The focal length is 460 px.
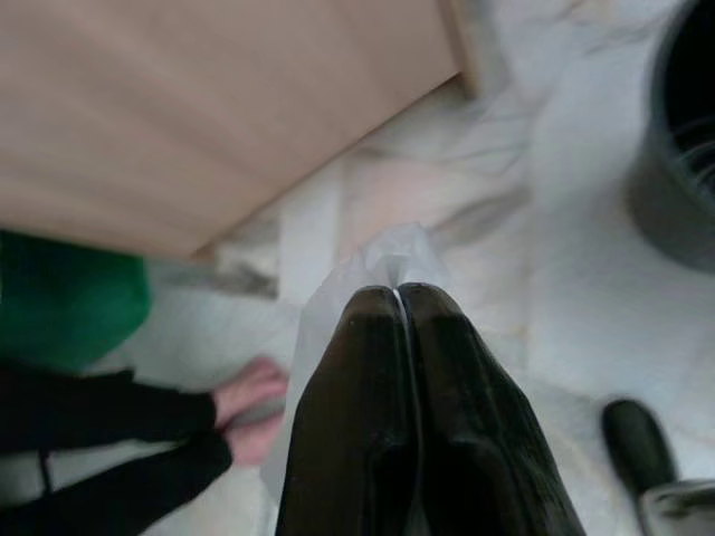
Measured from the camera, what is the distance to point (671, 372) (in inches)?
23.06

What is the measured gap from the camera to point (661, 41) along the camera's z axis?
1.245 ft

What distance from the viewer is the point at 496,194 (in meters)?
0.710

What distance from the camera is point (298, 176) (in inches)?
29.29

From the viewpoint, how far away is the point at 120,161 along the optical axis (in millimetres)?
530

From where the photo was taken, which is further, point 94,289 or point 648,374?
point 94,289

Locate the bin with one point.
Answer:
(682, 144)

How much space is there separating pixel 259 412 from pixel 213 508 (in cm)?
20.6

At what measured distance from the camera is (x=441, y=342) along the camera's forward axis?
7.0 centimetres

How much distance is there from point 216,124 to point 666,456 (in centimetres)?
66.9

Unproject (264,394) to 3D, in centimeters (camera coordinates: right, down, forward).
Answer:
(-16.6, 22.0, 77.3)

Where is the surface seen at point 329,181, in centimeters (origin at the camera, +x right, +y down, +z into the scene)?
(-6.0, -15.1, 82.9)

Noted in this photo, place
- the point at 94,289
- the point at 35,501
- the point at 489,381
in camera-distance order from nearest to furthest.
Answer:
the point at 489,381 < the point at 35,501 < the point at 94,289

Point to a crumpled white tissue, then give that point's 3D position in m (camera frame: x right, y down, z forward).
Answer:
(375, 268), at (0.004, 0.001, 0.117)

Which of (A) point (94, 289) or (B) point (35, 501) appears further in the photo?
(A) point (94, 289)

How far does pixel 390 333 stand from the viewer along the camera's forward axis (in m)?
0.070

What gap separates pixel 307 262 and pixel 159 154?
33.2 cm

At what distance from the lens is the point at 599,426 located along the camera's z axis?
1.981ft

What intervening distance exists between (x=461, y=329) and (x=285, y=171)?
2.202 feet
